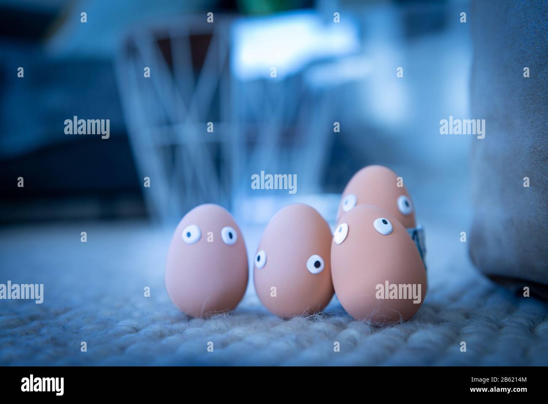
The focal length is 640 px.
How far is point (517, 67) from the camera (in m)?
0.308
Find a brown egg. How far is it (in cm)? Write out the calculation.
Position in the image: (376, 266)
Opposite edges: (355, 207), (396, 320)
Size in the image = √((396 − 355)² + (320 − 207)²) = 120 px
True size ≈ 5.6 cm
Distance from the camera = focal length × true size ÷ size in the image = 640 × 5.6 ÷ 120 = 29.9 cm
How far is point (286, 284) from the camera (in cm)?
30.5
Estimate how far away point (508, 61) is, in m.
0.314
